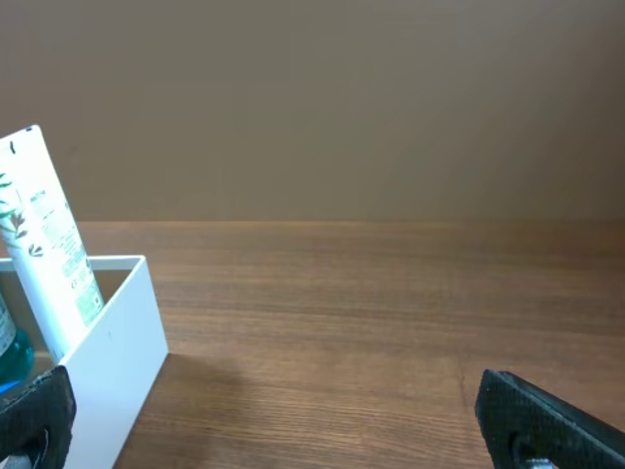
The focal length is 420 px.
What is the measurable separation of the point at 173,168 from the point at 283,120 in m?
0.184

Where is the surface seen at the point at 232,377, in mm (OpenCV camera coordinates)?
(-69, 122, 357)

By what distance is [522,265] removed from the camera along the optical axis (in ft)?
1.657

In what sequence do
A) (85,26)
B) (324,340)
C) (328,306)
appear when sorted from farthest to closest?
(85,26) > (328,306) > (324,340)

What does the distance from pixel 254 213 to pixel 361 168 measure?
0.574ft

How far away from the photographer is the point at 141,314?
1.077ft

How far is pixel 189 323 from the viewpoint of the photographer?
426mm

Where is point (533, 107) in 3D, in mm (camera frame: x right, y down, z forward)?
(277, -160, 547)

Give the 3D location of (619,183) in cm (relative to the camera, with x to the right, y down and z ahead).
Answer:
(40.7, -6.8, 58.3)

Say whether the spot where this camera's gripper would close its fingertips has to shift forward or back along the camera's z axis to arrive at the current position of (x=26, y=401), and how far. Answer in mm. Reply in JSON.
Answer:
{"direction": "back", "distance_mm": 23}

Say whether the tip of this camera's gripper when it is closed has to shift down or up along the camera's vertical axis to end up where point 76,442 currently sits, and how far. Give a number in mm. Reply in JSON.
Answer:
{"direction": "down", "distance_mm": 87}

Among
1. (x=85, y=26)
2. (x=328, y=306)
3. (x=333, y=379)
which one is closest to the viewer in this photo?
(x=333, y=379)

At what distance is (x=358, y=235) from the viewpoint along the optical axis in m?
0.593

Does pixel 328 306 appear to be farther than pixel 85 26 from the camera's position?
No

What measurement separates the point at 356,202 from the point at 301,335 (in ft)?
0.902

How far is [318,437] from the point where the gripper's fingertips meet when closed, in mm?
235

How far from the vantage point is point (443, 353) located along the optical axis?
1.238 ft

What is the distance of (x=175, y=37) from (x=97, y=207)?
304 millimetres

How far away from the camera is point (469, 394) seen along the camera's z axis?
0.334 meters

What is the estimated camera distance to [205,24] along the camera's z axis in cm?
52.8

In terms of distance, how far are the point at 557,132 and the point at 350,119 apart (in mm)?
265

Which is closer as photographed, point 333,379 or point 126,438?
point 126,438

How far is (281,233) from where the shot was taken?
60.7 centimetres

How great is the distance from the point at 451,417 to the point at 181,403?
0.680 feet

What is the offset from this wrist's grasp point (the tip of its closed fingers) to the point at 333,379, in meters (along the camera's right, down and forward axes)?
(0.023, 0.086, 0.257)

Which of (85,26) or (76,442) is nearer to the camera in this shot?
(76,442)

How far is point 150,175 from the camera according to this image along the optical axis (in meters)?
0.632
